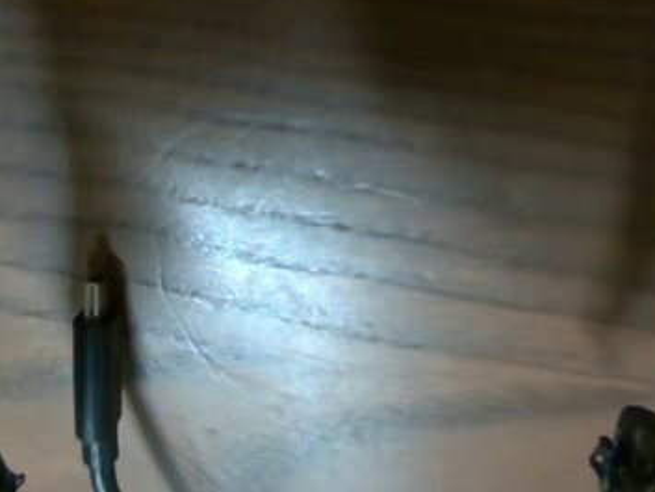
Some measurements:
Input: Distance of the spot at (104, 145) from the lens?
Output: 93 millimetres
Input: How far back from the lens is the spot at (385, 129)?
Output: 92 millimetres
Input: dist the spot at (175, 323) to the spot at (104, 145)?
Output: 36 millimetres
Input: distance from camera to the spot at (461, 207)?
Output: 99 millimetres
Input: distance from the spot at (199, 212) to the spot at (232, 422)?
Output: 48 millimetres
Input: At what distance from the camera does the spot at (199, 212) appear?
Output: 99 millimetres
